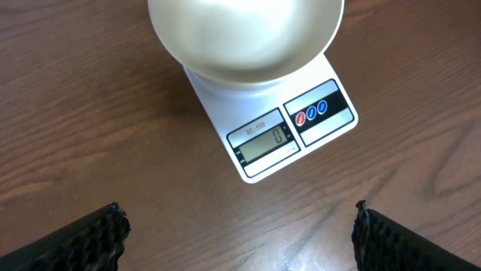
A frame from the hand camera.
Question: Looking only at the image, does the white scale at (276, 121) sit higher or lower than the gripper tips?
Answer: Higher

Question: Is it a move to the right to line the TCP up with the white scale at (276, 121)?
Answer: Yes

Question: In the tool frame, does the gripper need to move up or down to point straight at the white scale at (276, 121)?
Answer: Down

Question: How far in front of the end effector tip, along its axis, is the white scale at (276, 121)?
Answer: 182 mm

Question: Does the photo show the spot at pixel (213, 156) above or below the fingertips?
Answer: Above

